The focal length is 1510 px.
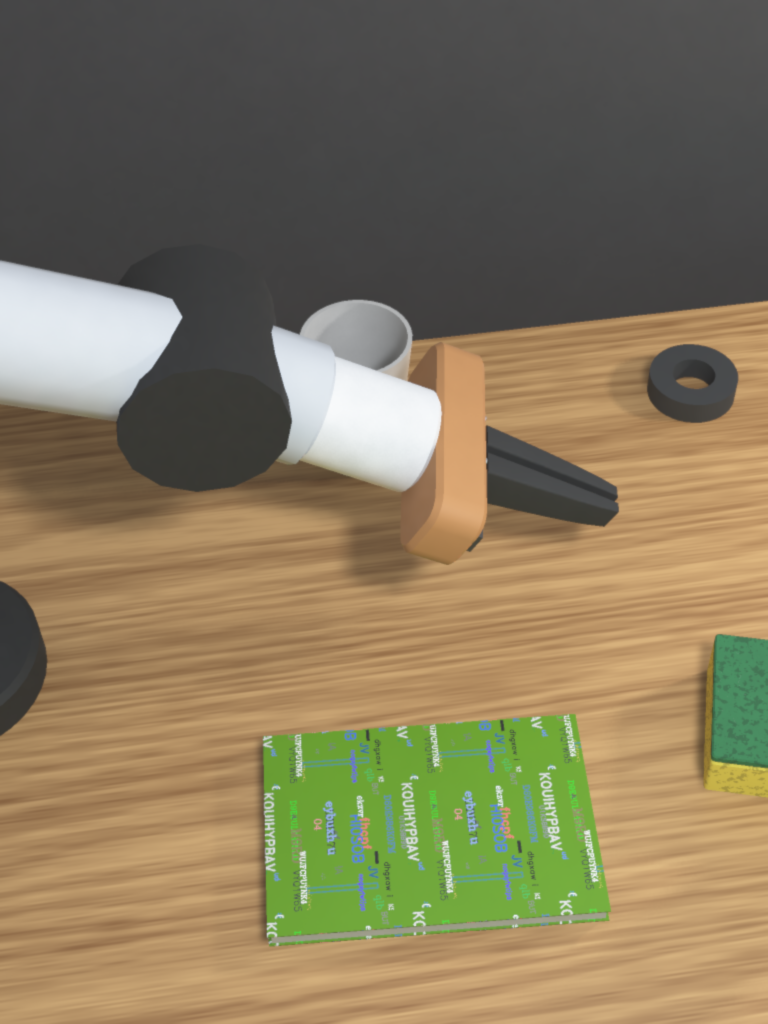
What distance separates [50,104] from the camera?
1.242 meters

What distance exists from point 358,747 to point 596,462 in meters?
0.302

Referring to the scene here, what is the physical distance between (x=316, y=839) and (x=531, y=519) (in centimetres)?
29.6

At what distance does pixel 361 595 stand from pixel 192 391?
0.262 metres

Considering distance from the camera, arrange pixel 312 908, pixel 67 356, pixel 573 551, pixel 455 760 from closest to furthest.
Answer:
1. pixel 67 356
2. pixel 312 908
3. pixel 455 760
4. pixel 573 551

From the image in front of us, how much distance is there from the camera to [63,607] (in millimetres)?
1028

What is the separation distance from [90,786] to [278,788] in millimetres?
120

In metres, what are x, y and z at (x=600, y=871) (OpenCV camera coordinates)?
(0.126, 0.209, 0.877)

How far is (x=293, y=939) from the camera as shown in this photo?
2.831 ft

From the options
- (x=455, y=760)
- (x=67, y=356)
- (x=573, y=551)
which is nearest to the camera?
(x=67, y=356)

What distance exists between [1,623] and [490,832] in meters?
0.343

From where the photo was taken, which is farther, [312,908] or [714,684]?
[714,684]

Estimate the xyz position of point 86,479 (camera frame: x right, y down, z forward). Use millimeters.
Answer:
(-218, -24, 1105)

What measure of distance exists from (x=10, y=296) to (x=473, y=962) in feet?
1.465

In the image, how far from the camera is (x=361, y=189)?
4.428 feet

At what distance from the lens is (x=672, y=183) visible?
1393 millimetres

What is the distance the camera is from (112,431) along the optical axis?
113.7 cm

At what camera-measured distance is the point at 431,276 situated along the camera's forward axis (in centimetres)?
143.7

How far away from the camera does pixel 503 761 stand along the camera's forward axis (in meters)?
0.927

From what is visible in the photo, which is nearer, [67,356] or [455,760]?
[67,356]

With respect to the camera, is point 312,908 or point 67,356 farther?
point 312,908

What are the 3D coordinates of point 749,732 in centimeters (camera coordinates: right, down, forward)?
(22.0, 13.2, 90.5)

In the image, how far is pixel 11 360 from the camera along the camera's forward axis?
77.1cm
